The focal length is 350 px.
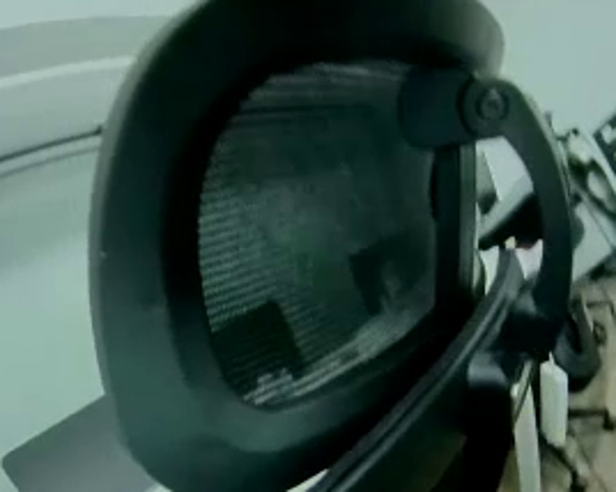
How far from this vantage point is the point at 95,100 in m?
1.014

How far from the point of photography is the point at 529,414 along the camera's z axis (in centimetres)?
78.4

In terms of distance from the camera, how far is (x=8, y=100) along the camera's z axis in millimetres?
792

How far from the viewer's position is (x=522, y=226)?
1.121 ft

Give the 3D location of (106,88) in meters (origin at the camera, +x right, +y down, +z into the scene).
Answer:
(-0.597, -0.540, 1.024)

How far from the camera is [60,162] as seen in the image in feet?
3.239

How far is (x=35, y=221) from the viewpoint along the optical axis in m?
0.875

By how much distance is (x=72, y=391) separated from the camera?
2.495 feet

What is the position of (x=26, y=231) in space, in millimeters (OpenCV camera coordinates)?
(-800, -103, 847)

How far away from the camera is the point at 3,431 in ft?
1.954

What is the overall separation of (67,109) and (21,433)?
0.976 meters

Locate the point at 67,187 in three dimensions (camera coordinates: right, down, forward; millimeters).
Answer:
(-728, -232, 976)

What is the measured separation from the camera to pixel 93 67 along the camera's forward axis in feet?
3.215

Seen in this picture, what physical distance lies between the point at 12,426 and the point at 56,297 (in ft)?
1.275
